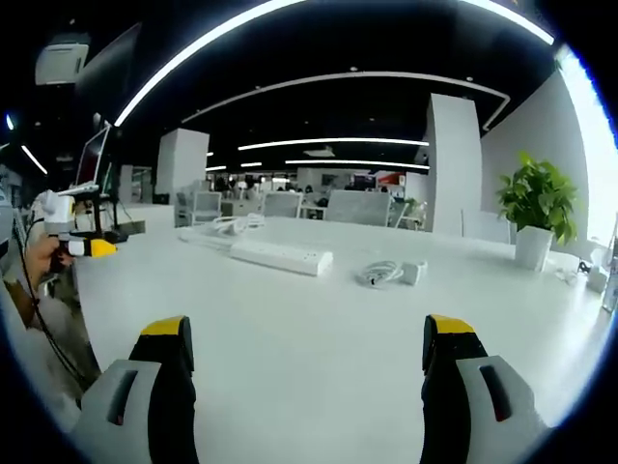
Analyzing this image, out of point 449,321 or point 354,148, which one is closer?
point 449,321

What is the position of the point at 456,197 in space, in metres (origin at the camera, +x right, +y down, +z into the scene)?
(1.848, -0.407, 2.036)

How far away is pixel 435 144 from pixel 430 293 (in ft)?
8.468

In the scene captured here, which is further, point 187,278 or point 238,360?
point 187,278

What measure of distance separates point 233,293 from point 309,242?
380mm

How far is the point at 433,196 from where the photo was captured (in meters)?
2.297

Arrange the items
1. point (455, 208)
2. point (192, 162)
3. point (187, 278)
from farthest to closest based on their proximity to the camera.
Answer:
point (192, 162)
point (455, 208)
point (187, 278)

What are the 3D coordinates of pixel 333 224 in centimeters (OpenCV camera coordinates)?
(13.5, -3.0, 109.7)

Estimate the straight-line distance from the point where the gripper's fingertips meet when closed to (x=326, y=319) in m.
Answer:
0.098

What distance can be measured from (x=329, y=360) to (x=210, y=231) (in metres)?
0.649

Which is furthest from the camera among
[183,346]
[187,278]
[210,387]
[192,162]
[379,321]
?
[192,162]

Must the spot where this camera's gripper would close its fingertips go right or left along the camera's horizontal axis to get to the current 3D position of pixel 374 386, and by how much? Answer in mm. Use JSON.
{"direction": "right", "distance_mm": 39}

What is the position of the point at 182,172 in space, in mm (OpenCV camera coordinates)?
(-2454, -1128, 3320)

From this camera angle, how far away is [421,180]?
3.831 m

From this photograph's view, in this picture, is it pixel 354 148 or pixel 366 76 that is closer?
pixel 366 76

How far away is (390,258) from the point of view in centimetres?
47.9

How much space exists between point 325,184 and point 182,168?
304.3 centimetres

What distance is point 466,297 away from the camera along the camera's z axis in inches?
9.73

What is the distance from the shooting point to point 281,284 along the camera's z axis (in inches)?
11.88

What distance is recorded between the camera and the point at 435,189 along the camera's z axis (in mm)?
2192

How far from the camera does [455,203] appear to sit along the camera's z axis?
2.053m

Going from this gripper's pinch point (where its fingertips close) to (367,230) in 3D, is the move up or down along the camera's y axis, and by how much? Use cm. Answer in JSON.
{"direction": "up", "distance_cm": 5.4}

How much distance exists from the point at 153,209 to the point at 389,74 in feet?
10.063

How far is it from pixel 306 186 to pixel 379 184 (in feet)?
5.258

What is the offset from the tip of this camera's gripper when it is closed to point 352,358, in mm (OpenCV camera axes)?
(28, 57, 22)

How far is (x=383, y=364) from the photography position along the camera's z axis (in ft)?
0.453

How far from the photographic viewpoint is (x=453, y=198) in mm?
2059
